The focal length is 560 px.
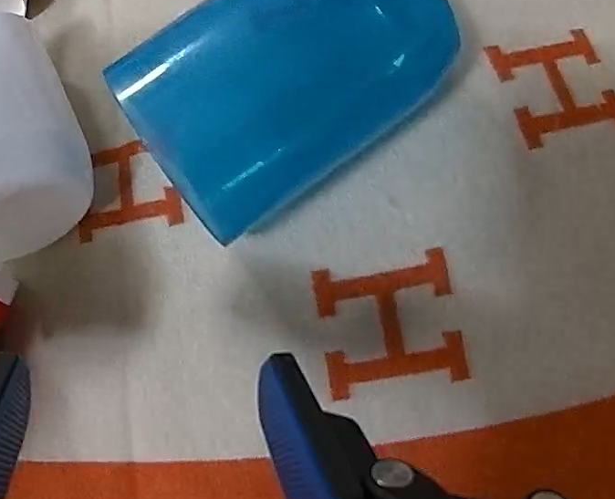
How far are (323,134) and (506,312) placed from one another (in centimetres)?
8.2

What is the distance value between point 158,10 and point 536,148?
172 millimetres

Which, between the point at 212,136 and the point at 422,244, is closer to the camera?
the point at 212,136

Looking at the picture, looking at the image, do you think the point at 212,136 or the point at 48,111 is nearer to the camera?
the point at 212,136

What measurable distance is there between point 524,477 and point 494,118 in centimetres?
12.0

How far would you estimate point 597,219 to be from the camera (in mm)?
175

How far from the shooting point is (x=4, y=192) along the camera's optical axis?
0.535 ft

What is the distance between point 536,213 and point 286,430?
0.393 ft

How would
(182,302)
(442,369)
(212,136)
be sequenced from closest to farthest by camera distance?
1. (212,136)
2. (442,369)
3. (182,302)

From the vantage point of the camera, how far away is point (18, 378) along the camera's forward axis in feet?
0.34

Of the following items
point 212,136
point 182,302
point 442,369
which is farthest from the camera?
point 182,302

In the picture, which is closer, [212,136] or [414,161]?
[212,136]

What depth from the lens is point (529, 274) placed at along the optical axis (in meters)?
0.17

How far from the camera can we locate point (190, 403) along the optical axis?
0.18 m

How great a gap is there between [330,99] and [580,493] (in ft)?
0.48

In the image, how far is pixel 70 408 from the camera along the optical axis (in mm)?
188

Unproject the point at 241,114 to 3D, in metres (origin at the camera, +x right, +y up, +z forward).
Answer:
(-0.017, 0.036, 0.147)

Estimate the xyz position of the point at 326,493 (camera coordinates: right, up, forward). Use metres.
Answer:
(0.005, -0.038, 0.083)

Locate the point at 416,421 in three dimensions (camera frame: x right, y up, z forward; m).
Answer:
(0.037, -0.053, 0.169)

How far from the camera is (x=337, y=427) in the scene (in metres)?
0.10

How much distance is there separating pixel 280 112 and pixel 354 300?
0.220ft

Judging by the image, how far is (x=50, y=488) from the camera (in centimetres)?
18.0

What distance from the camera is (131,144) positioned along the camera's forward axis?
0.21m
